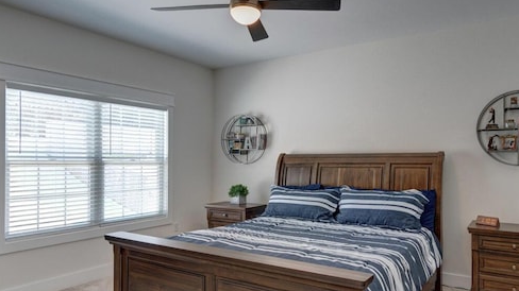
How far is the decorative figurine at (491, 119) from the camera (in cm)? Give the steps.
Edges: (490, 107), (494, 129)
True size ≈ 21.6 cm
Size in pixels = √((494 − 490)² + (129 − 107)²) = 22 px
Focal length ≈ 360 px
Distance from the camera = focal length × true size ÷ size in pixels = 360 × 21.6 ÷ 22 = 353.5 cm
